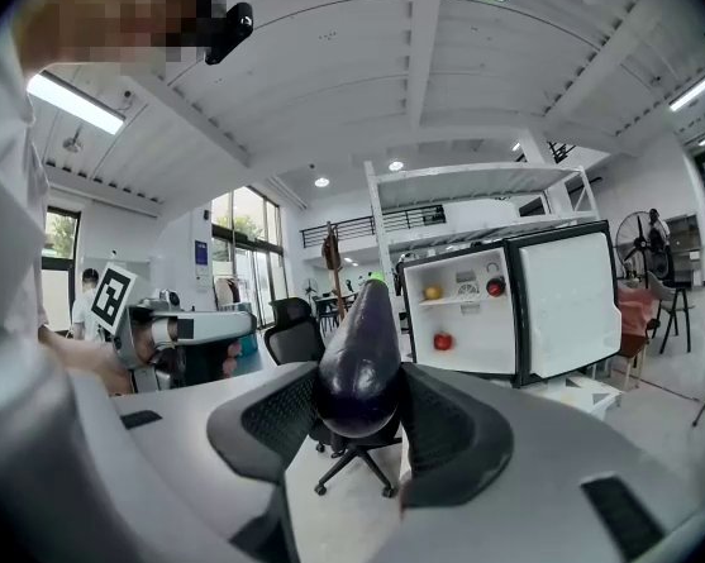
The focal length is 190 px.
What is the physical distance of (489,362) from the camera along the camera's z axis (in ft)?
2.091

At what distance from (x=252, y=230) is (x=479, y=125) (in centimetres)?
543.2

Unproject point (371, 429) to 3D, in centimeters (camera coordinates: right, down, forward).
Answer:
(0.9, 7.2, 8.0)

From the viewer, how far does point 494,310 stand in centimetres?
68.9

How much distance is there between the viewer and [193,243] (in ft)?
9.405

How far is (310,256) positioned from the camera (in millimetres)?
6930

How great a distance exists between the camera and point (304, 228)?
695.4cm

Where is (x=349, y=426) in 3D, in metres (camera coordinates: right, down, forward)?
(-0.002, 0.069, 0.079)

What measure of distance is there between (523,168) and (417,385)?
177.9cm

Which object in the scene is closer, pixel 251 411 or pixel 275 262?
pixel 251 411

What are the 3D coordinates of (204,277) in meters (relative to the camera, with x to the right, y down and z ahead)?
(-2.748, -0.036, 3.071)

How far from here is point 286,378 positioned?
81 mm

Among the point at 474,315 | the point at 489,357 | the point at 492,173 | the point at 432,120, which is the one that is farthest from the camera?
the point at 432,120

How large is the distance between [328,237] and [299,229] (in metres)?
6.031

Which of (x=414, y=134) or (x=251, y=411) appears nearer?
(x=251, y=411)

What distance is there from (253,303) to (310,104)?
4607 mm

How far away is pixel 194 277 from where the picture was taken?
2.853 metres

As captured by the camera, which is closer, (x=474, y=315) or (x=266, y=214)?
(x=474, y=315)

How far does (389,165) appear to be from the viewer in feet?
15.320

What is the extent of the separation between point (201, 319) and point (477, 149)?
6192 millimetres

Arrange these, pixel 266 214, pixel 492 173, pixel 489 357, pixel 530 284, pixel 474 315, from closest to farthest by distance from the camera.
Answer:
pixel 530 284, pixel 489 357, pixel 474 315, pixel 492 173, pixel 266 214

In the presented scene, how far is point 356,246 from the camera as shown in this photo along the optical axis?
6566mm

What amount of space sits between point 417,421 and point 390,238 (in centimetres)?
111.3
